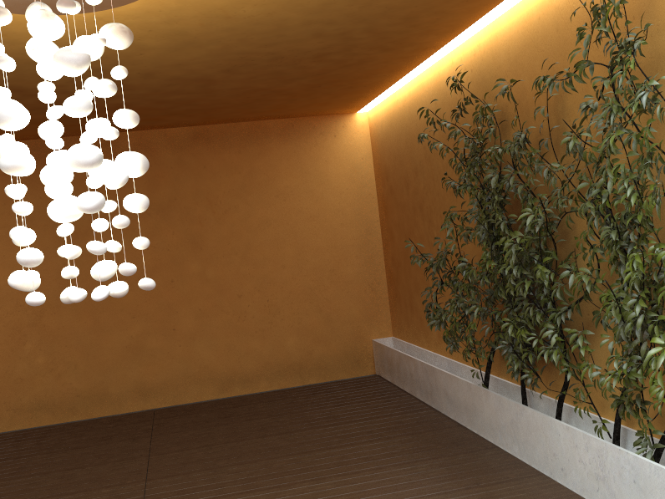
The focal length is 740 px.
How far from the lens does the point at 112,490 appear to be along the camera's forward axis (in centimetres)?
528

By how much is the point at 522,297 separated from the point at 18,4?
126 inches

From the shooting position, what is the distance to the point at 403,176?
749cm

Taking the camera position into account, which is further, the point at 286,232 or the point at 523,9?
the point at 286,232

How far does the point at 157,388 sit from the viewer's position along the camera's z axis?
8.00m

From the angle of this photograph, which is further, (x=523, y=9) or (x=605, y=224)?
(x=523, y=9)

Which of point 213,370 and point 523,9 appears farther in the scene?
point 213,370

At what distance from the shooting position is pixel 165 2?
3.99 meters

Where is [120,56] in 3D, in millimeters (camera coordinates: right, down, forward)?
(-1415, -1289, 4952)

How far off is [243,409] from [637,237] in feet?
15.3

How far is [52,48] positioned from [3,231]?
4748mm

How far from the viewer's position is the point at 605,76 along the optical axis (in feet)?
13.1

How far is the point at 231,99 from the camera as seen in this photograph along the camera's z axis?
6878mm

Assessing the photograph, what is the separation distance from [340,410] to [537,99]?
3507 mm

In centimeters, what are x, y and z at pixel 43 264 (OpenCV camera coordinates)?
(-305, 16, 776)

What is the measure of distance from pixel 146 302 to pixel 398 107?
338cm

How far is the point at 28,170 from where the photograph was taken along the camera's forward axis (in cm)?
304

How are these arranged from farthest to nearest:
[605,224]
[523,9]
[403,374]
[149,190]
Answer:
[149,190], [403,374], [523,9], [605,224]

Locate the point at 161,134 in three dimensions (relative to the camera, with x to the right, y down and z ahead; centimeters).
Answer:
(-185, -124, 802)

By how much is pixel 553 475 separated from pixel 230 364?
14.4ft

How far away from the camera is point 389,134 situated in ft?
25.5

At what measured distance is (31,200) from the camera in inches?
304

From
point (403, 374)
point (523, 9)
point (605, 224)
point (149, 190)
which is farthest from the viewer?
point (149, 190)
